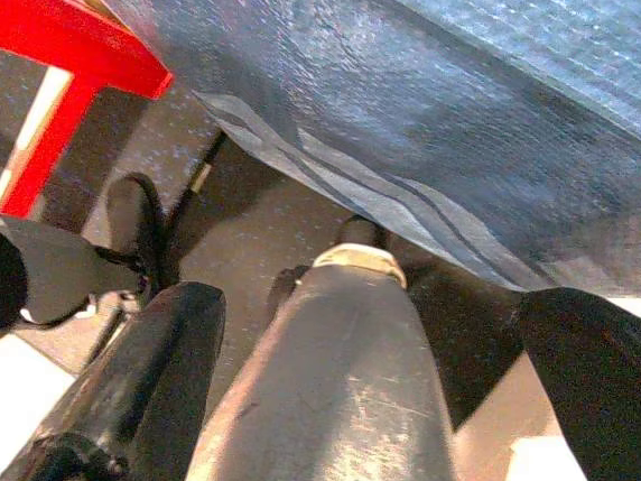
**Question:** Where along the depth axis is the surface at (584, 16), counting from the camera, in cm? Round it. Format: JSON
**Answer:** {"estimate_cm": 8}

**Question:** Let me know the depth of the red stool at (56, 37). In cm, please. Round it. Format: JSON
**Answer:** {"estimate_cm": 39}

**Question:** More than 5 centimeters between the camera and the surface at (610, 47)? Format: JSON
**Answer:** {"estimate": true}

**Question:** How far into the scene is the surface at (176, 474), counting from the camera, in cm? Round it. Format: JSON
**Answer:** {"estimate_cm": 7}

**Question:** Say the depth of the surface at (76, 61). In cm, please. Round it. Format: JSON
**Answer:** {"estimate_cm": 42}

